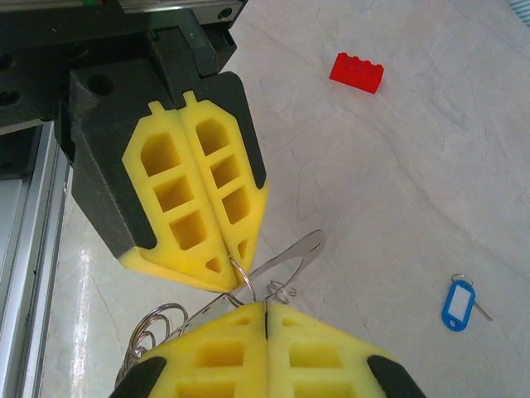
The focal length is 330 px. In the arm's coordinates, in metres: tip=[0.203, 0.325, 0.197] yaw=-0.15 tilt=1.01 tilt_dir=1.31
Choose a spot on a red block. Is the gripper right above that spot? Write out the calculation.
Red block: at (350, 70)
Going straight down, the gripper lands at: (227, 368)
Error right in the image ≈ 0.140 m
Error up in the image ≈ 0.338 m
Image right, in the arm's axes = (cos(yaw), sin(yaw)) = (cos(-0.15), sin(-0.15)) = (0.989, -0.149)
Image up, in the arm's axes = (-sin(yaw), cos(yaw)) = (0.149, 0.989)
Move = error right × image right + error up × image up = 0.140 × (0.989, -0.149) + 0.338 × (0.149, 0.989) = (0.189, 0.313) m
Goal = tip + move = (0.203, 0.325) + (0.189, 0.313) = (0.392, 0.638) m
Length of the move = √(0.189² + 0.313²) = 0.366 m
Lined up (within 0.02 m)? 0.366 ≥ 0.02, so no
